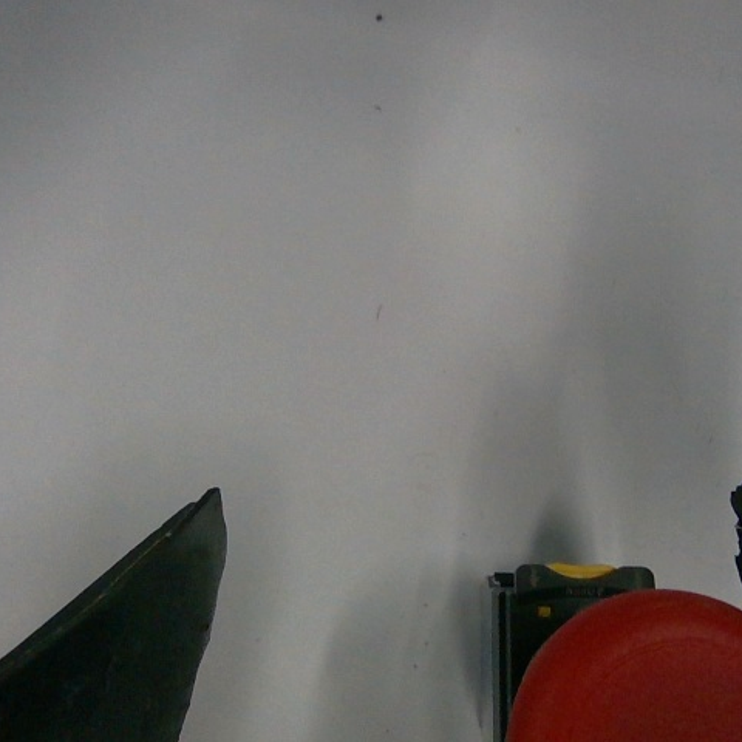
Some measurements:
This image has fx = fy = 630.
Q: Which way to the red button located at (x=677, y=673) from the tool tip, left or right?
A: Right.
